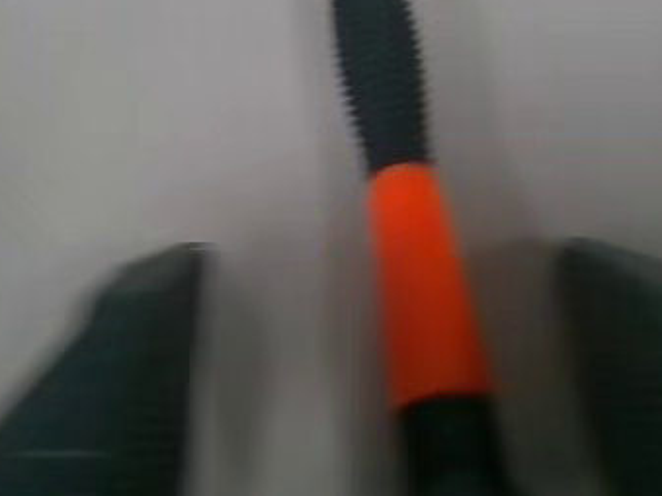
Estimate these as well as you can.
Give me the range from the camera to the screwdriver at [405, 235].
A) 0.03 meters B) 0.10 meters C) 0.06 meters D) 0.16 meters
B) 0.10 meters
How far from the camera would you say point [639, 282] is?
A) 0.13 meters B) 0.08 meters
B) 0.08 meters
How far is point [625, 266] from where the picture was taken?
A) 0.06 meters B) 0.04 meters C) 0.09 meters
C) 0.09 meters
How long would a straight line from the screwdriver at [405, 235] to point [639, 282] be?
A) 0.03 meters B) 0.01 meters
A) 0.03 meters
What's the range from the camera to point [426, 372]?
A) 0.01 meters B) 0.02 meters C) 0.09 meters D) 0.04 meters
C) 0.09 meters
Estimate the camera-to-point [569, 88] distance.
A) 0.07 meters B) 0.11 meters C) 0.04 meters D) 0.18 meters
B) 0.11 meters
